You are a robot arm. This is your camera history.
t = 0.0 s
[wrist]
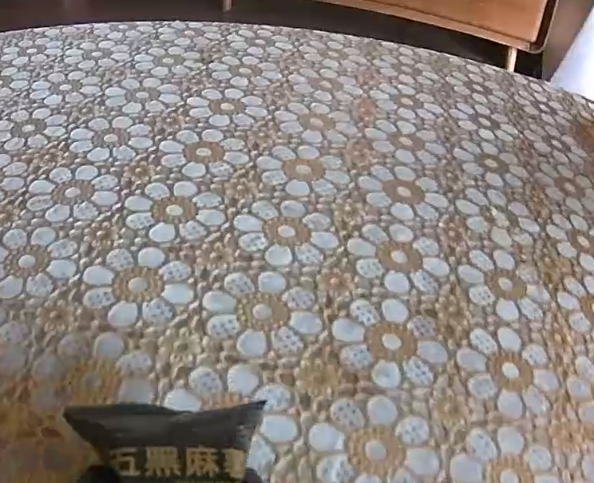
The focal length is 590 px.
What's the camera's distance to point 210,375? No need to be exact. Around 197 mm.
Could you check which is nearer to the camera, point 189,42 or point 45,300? Point 45,300.
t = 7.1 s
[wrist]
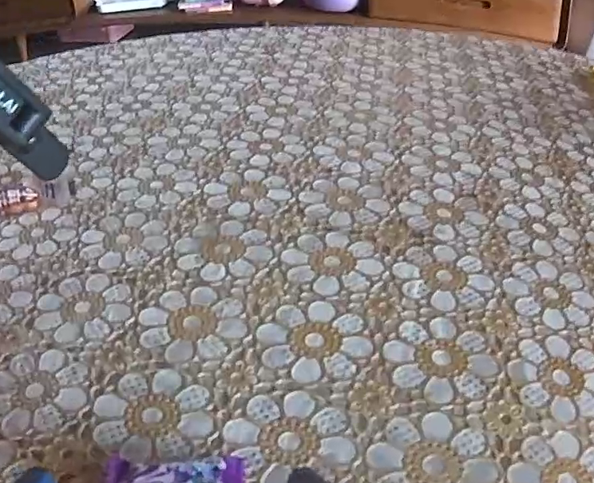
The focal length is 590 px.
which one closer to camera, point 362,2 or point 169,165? Point 169,165.
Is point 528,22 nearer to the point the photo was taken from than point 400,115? No.
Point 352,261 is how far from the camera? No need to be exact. Around 259 mm.
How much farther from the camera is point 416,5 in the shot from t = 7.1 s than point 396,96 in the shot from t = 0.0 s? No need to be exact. 1084 mm.
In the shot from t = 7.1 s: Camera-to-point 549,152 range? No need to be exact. Around 338 mm.
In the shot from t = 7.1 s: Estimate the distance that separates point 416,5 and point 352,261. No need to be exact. Around 1368 mm.
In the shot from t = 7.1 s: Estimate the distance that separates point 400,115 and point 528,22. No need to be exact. Around 1266 mm.
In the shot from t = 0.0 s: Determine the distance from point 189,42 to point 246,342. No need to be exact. Around 248 mm.
